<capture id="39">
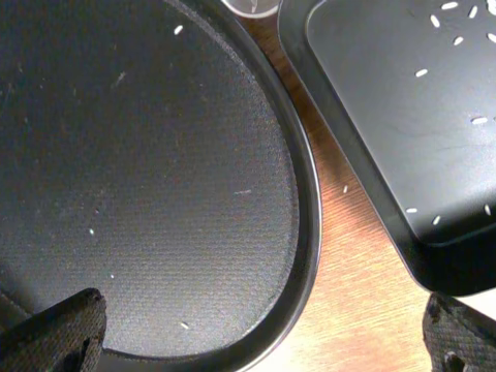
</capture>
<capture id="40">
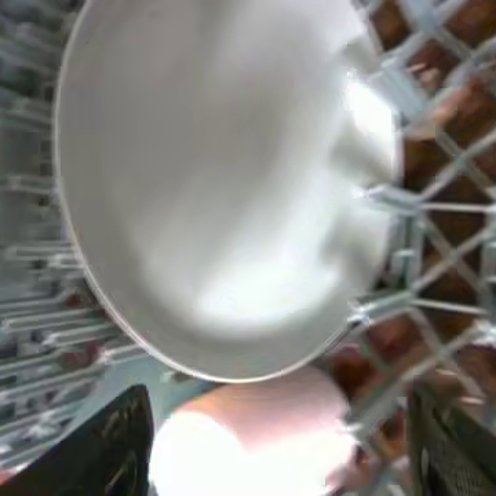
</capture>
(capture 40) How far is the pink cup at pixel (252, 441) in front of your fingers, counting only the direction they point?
2.6 in

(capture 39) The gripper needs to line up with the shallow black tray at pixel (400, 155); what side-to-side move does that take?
Right: 3.3 in

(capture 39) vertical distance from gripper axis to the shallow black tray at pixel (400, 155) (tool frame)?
Up: 0.1 in

